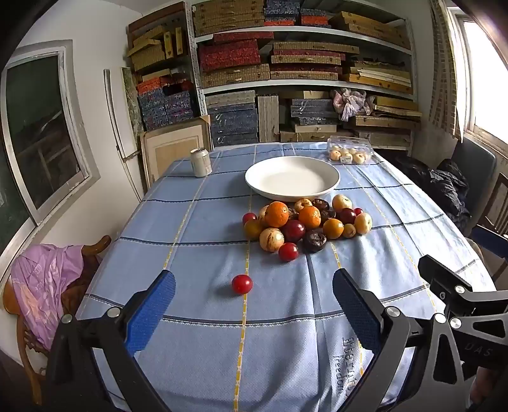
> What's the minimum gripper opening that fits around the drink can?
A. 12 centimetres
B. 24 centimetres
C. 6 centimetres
C. 6 centimetres
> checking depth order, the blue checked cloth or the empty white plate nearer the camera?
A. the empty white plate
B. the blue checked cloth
B. the blue checked cloth
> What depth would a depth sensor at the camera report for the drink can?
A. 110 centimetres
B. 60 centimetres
B. 60 centimetres
